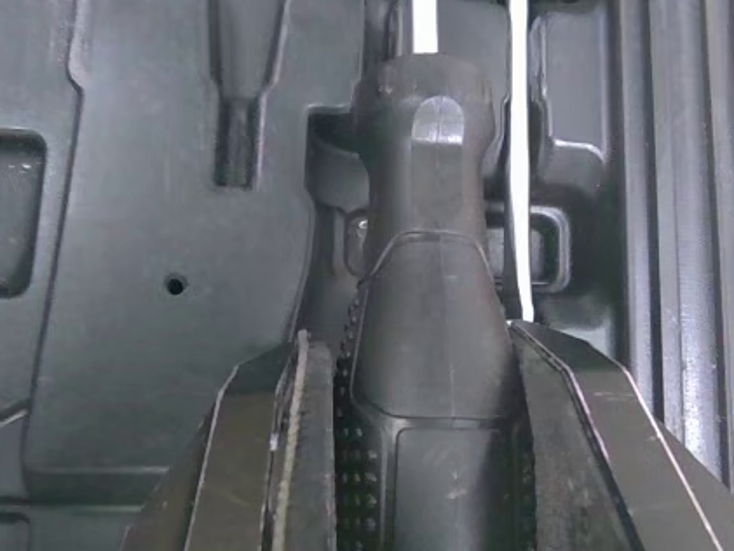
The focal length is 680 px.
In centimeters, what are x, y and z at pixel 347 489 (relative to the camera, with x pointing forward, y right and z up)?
(8.0, -0.2, -2.5)

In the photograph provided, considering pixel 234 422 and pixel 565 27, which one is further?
pixel 565 27

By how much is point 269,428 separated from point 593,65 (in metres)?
0.105

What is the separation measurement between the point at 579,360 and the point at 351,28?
0.080 metres

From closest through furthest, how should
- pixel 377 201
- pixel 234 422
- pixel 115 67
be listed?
pixel 234 422, pixel 377 201, pixel 115 67

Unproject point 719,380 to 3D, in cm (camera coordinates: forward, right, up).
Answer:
(12.3, 6.3, -1.9)

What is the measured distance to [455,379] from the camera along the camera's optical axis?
0.080 metres

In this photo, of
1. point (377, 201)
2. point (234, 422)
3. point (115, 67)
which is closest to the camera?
point (234, 422)

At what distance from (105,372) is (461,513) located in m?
0.063

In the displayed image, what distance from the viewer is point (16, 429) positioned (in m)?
0.111

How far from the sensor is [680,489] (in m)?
0.061

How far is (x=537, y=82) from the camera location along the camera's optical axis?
0.133 meters

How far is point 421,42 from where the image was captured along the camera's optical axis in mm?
103

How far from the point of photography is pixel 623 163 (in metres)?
0.130

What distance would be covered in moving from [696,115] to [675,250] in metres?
0.028

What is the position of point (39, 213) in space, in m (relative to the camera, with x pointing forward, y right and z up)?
(0.118, -0.056, 0.011)

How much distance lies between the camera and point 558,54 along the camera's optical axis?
0.137 metres

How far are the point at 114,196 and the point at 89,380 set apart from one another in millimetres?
30

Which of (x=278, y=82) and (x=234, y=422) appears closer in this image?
(x=234, y=422)

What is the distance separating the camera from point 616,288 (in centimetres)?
12.9

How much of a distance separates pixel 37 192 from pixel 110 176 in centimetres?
1.6

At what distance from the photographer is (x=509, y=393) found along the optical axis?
0.081m

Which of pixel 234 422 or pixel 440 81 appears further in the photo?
pixel 440 81
